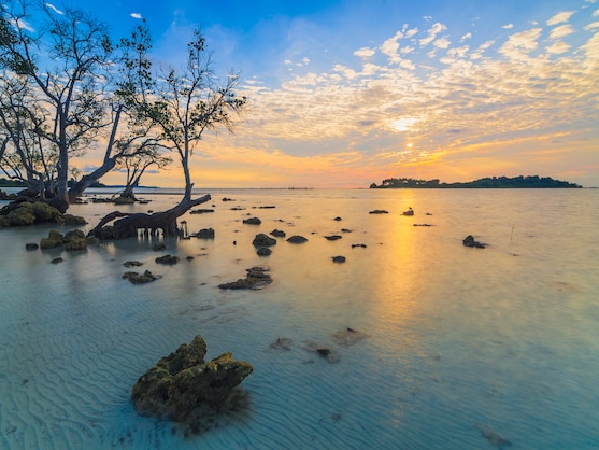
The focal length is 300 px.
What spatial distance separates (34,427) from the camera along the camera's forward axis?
140 inches

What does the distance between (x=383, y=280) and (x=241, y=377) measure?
7.33m

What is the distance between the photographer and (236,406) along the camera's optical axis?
4126 millimetres

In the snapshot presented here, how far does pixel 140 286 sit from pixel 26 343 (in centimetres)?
361

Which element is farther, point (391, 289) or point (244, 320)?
point (391, 289)

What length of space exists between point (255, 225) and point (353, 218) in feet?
40.4

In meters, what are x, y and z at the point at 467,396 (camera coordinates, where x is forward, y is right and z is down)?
(4.47, 2.43, 2.49)

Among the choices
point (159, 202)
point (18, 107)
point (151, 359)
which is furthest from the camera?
point (159, 202)

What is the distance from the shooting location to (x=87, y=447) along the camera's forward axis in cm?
333

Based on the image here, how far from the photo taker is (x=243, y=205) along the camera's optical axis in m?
53.0

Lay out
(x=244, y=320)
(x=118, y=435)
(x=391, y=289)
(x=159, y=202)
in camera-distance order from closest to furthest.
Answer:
(x=118, y=435) < (x=244, y=320) < (x=391, y=289) < (x=159, y=202)

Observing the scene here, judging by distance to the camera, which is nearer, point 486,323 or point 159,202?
point 486,323

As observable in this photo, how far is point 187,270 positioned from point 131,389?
698 cm

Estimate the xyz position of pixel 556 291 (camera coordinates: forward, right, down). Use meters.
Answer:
(9.49, 7.82, 2.02)

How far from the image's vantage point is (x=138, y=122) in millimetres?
22892

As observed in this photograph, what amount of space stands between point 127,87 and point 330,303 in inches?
797

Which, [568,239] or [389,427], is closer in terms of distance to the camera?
[389,427]

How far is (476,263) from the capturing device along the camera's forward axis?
1312 cm

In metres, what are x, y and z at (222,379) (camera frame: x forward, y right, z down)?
(4.11, -1.07, 2.12)

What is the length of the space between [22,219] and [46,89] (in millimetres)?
9812

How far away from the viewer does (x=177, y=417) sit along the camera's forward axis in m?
3.79

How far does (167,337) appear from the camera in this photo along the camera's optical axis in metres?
5.98

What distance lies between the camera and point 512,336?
643 cm
